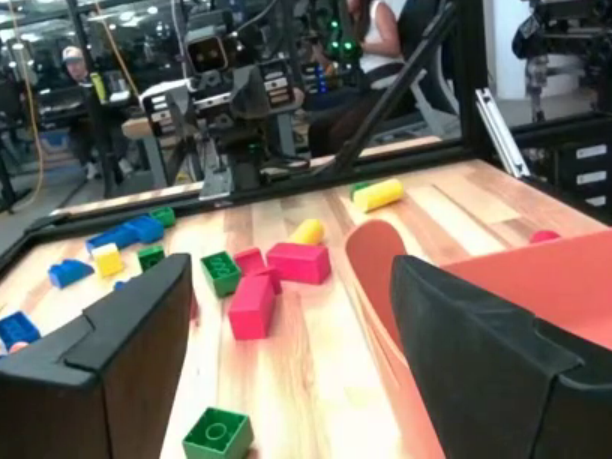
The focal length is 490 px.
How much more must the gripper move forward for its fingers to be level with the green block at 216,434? 0.140 m
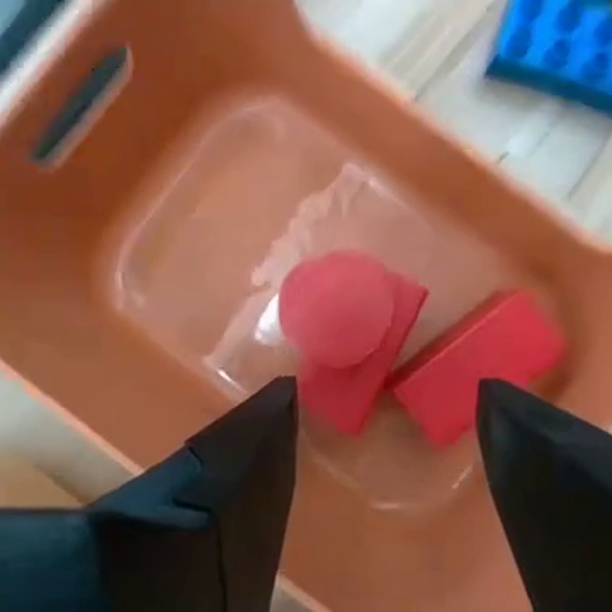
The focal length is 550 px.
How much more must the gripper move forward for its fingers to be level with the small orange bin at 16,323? 0.057 m
